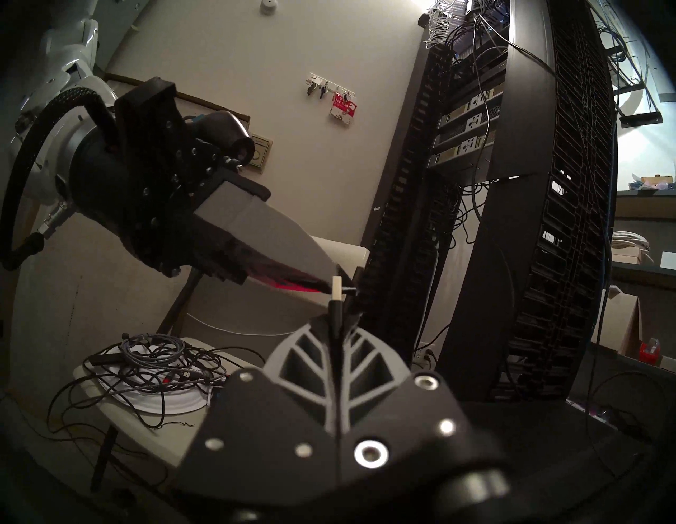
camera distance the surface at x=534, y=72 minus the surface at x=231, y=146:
0.262m
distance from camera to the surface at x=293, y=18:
0.969m
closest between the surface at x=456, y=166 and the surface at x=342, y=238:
the surface at x=456, y=166
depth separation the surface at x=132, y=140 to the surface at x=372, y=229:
0.967m
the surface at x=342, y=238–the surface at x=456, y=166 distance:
0.531m
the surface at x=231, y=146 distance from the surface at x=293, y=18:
1.261m
